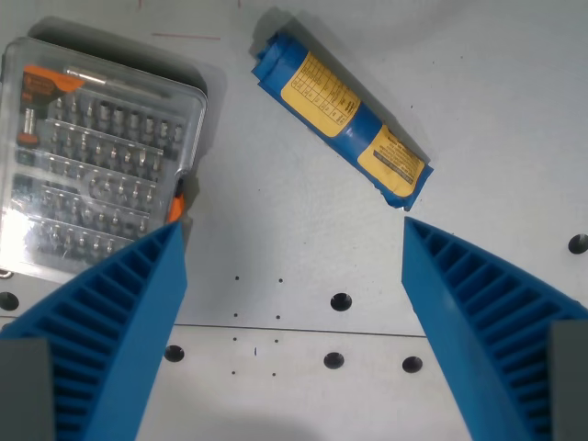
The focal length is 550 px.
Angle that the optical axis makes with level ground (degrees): 67
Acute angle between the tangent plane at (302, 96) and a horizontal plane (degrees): 17
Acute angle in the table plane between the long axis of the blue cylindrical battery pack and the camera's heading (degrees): 48
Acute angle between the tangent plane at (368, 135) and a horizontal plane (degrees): 10
